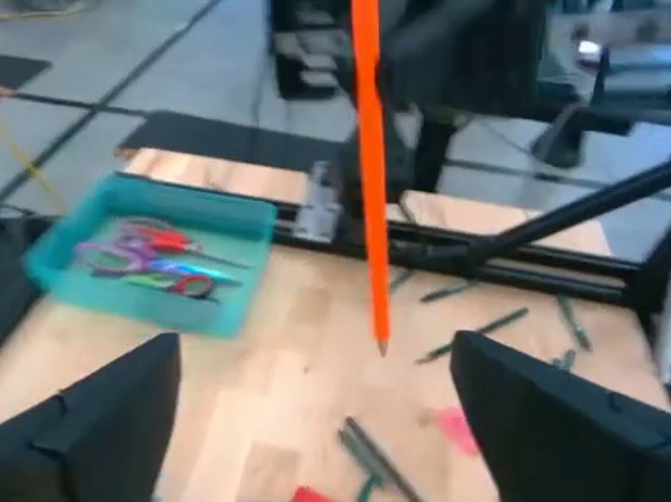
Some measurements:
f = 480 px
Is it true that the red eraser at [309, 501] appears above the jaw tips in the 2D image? No.
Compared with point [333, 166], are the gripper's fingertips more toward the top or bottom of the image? The gripper's fingertips are closer to the bottom edge than point [333, 166].
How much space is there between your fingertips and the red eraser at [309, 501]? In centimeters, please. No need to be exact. Looks like 37 cm.
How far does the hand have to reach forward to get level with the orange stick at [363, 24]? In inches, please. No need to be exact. Close to 3 in.
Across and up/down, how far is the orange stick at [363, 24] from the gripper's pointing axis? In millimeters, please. Move the gripper 19 mm right and 79 mm up.
